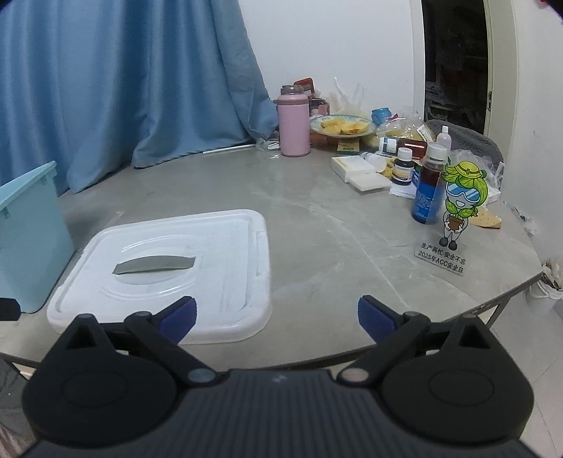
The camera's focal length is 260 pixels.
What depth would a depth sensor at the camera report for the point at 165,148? 0.751 m
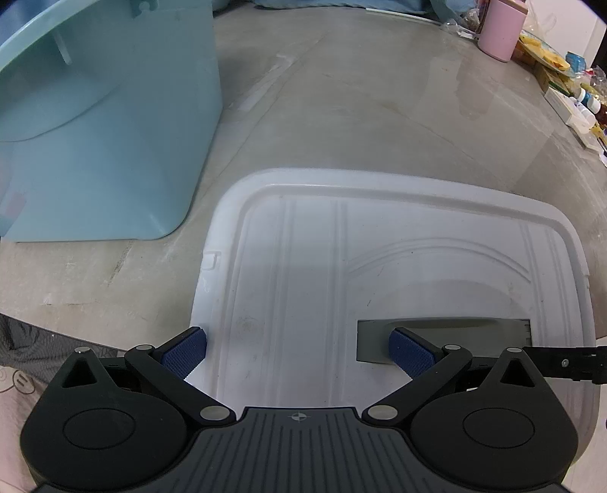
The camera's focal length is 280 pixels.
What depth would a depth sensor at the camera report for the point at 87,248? 0.189 m
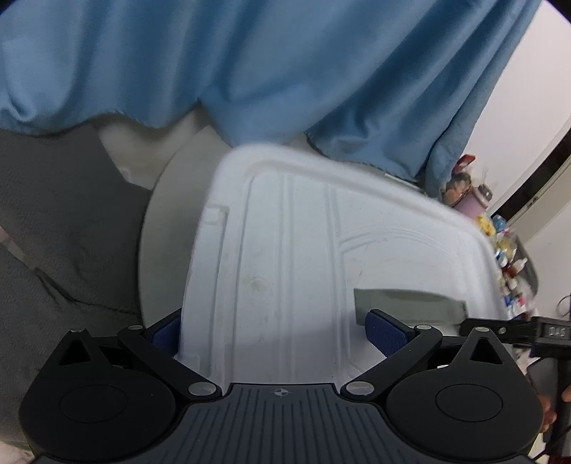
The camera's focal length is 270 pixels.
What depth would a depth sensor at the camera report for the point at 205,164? 0.520 m
